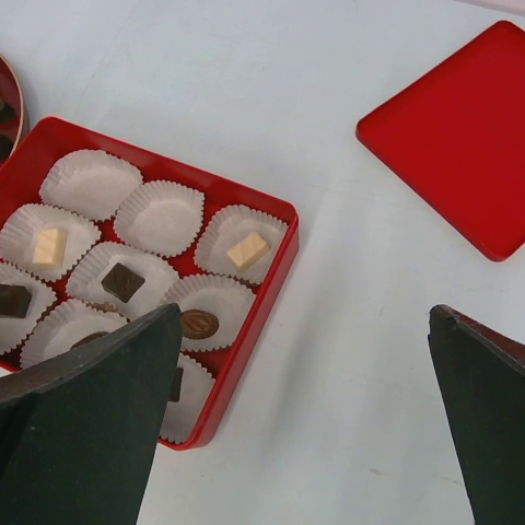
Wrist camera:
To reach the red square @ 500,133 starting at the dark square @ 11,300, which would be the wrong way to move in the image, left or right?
Left
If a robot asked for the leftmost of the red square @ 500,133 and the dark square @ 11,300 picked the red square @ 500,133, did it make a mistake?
Yes
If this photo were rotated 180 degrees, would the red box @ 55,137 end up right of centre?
Yes
